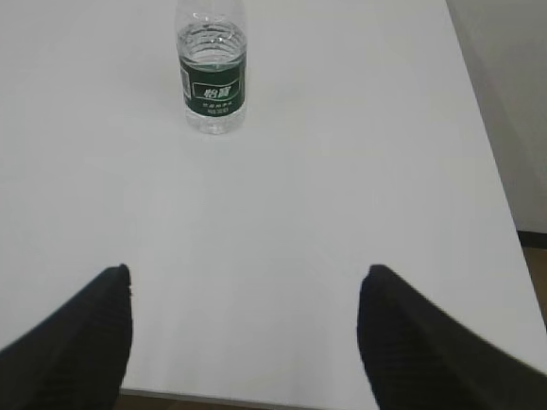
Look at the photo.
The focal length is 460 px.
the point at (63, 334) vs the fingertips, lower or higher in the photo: lower
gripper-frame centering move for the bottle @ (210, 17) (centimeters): left 2.0 and up 4.1
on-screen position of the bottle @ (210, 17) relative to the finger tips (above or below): above
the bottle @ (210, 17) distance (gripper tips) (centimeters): 30.3
